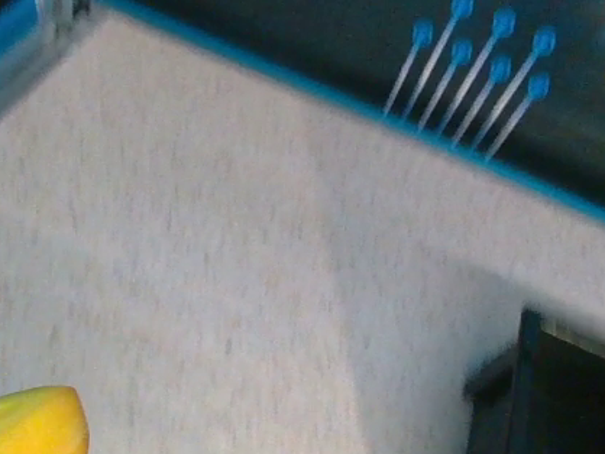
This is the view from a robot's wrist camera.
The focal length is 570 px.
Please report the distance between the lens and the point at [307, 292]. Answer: Estimated at 406 millimetres.
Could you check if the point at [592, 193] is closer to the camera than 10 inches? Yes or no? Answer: No.
